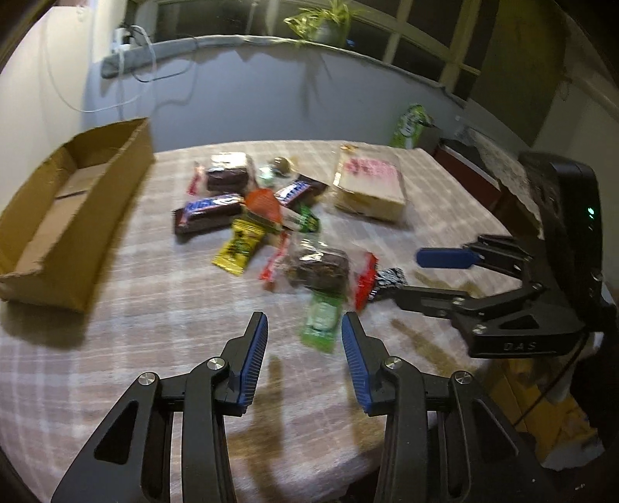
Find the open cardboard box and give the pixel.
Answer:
[65, 217]

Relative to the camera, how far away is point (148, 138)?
0.230 m

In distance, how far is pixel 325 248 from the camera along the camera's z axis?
18.6 cm

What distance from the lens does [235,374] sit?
0.250 feet

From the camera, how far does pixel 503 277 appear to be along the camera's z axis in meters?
0.245

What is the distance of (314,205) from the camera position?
0.850 feet

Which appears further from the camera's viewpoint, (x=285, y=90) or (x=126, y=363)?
(x=285, y=90)

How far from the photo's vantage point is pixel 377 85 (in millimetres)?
693

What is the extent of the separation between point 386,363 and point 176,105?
2.592 feet

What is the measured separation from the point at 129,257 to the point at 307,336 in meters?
0.168

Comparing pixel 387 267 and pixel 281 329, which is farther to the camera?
pixel 387 267

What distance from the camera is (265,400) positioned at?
0.411 ft

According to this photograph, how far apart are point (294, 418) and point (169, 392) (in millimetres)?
85

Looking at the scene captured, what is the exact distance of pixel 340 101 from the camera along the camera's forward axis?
0.717 m

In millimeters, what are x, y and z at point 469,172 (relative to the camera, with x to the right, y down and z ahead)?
(655, -339, 744)

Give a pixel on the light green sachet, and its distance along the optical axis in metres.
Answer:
(321, 321), 0.166 metres

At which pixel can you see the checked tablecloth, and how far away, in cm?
[135,341], 12.6 cm

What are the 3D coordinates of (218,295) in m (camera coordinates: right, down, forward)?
(-0.064, 0.028, 0.166)

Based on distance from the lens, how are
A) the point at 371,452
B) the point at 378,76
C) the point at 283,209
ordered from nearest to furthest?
the point at 371,452 < the point at 283,209 < the point at 378,76

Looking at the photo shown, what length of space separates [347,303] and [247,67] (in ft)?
2.367
